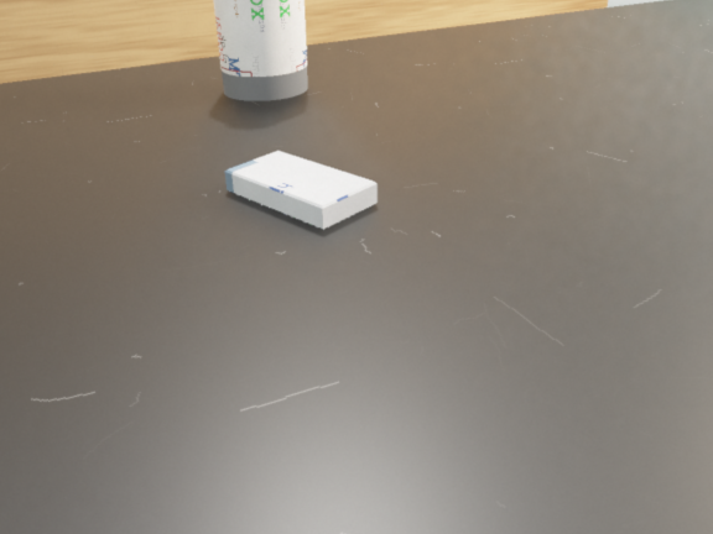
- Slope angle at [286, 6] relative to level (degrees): 90°
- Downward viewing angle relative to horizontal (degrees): 30°
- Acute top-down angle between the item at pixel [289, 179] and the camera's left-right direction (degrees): 42°
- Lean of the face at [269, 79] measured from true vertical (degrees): 1°
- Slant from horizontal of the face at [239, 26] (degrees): 90°
